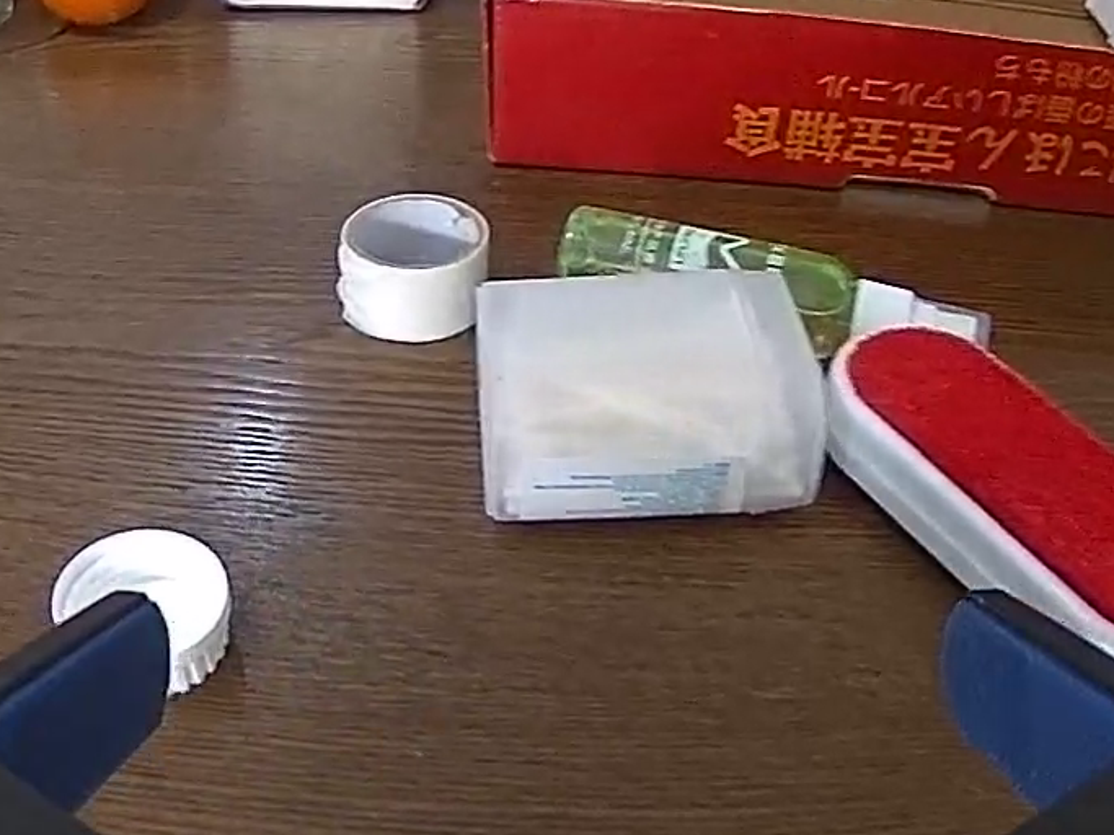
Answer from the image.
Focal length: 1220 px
Dragging both straight at the camera, does the white cap @ (x=199, y=638) reach it after the tape roll @ (x=416, y=255)?
Answer: no
For a person standing opposite the camera and facing it, which side of the white cap @ (x=199, y=638) is the tape roll @ (x=416, y=255) on from their point of view, right or left?
Answer: left
Which side of the photo, top or bottom, should a crop start from so that the tape roll @ (x=416, y=255) disappears before the white cap @ (x=199, y=638)?
Answer: top
From the camera's view, which side of the white cap @ (x=199, y=638) faces away from the tape roll @ (x=416, y=255), right or left, so a sideways reach there won't hit the tape roll @ (x=416, y=255)?
Answer: left
After turning the picture upside down, would the tape roll @ (x=416, y=255) end up nearer the top edge than the white cap @ (x=199, y=638)?
Answer: no
Were both items moved onto the same ray from the camera without changing their distances, which would be the occluder, the tape roll @ (x=416, y=255) or the white cap @ (x=199, y=638)?
Answer: the white cap
